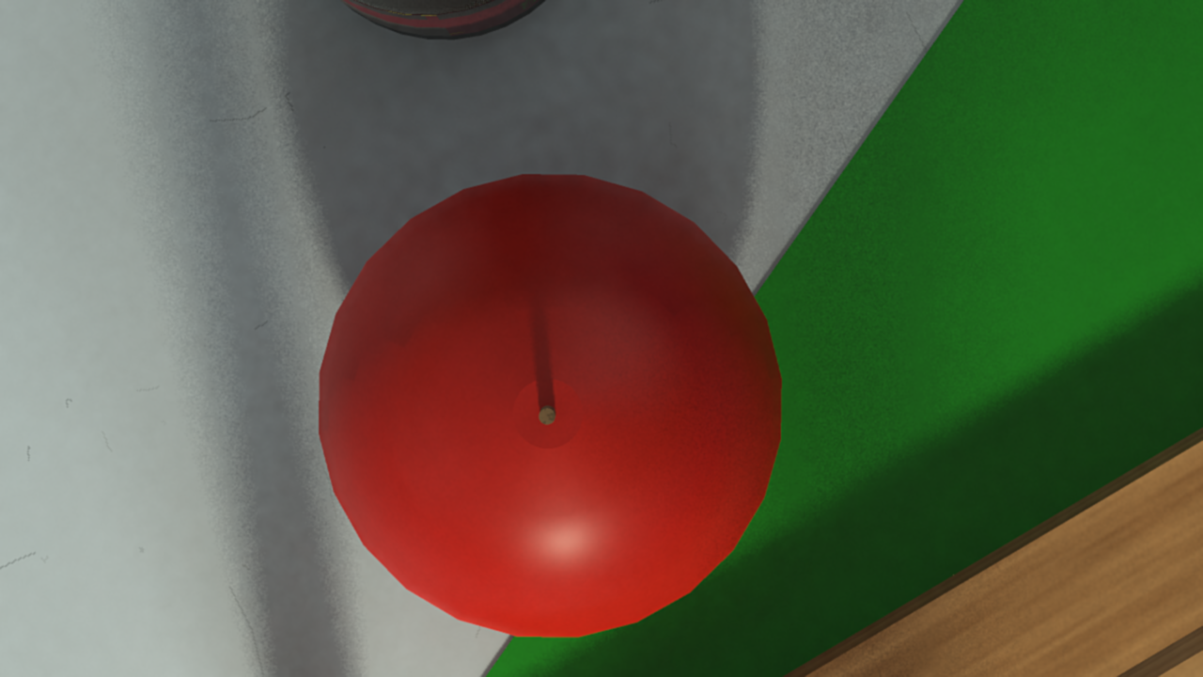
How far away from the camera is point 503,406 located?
644 millimetres

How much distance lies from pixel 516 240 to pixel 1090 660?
12.7cm

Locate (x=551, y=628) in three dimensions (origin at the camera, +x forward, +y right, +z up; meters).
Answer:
(0.666, -0.008, -0.047)

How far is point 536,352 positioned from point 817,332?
0.084 metres

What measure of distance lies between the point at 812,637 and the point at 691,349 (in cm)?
8.5

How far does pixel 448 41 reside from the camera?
71.3cm

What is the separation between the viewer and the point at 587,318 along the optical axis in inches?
25.40

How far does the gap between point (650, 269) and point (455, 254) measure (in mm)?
31

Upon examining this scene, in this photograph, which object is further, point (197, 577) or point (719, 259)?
point (197, 577)

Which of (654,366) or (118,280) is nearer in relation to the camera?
(654,366)

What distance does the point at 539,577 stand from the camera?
2.141ft

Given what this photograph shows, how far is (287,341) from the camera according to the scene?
0.714 m

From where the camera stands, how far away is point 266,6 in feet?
2.338

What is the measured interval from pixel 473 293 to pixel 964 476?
0.360 feet

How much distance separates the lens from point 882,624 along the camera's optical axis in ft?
2.314

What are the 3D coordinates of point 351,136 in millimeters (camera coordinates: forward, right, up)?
(713, -43, 35)

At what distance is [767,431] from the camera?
66.4 cm

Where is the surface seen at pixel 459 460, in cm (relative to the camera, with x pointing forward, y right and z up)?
(64.6, -2.2, -1.9)

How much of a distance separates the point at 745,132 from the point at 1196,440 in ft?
0.306

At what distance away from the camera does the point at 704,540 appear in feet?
2.164

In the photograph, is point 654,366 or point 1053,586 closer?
point 654,366
